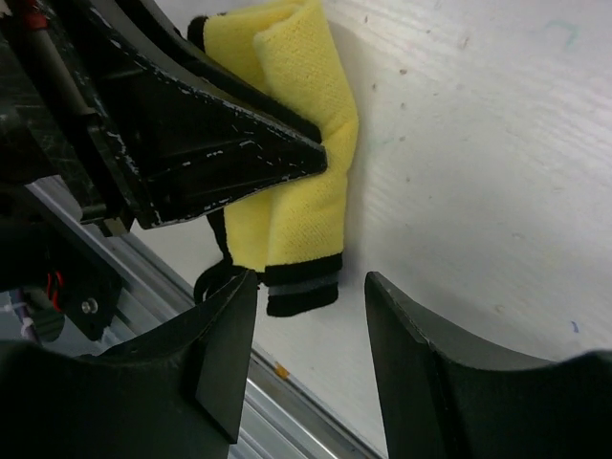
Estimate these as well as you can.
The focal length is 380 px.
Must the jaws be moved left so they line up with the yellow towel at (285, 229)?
yes
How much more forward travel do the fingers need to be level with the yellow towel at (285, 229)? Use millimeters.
39 mm from the fingertips.
